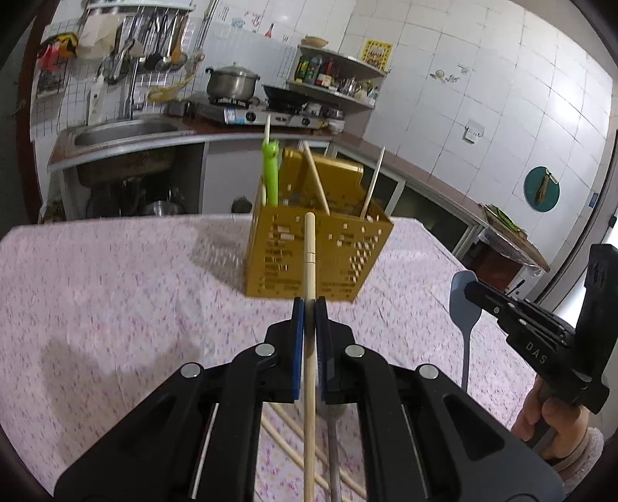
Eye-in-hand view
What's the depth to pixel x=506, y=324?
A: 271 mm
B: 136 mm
B: 136 mm
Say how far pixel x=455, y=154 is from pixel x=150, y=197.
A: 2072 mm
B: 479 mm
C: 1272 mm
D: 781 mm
A: 2072 mm
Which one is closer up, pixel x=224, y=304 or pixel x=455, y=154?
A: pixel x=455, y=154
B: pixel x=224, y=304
B: pixel x=224, y=304
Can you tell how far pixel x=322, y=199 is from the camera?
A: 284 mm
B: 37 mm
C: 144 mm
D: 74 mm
A: 284 mm
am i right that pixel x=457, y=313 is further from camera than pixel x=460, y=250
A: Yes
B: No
B: No
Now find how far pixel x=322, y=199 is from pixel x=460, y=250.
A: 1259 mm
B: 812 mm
A: 1259 mm
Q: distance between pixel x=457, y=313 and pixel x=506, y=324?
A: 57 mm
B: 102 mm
A: 57 mm
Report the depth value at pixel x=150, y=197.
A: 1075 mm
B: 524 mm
A: 1075 mm
